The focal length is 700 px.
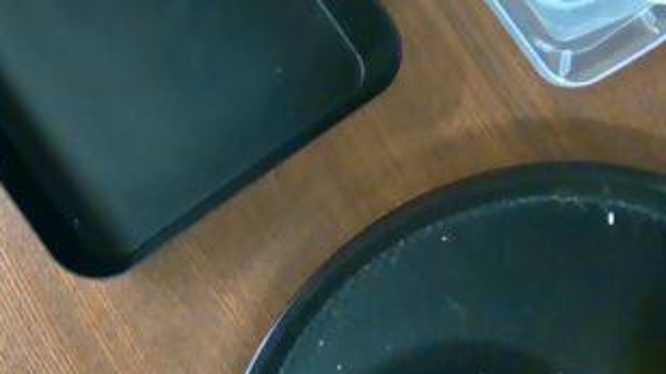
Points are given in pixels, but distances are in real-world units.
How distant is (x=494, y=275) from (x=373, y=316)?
0.219ft

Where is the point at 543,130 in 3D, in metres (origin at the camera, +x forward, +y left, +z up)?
(0.382, -0.111, 0.030)

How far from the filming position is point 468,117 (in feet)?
1.24

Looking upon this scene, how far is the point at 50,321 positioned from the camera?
33.8 cm

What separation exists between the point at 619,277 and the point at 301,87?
194 millimetres

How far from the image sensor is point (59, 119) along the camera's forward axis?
343mm

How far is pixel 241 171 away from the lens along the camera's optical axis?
355 millimetres

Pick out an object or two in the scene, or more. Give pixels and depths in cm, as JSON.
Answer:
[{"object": "shallow black tray", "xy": [113, 16], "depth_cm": 35.2}]

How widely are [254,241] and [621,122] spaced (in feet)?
0.68

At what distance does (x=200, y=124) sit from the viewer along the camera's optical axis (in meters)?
0.35

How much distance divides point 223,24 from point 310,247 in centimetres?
12.2

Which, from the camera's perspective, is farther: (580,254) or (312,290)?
(580,254)

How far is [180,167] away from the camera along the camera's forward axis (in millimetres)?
350

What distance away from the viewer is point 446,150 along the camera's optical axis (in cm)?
37.3

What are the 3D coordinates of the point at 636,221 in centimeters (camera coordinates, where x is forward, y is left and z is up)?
(38.1, -16.0, -1.9)

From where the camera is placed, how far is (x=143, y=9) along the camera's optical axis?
0.35 metres

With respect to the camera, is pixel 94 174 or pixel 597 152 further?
pixel 597 152
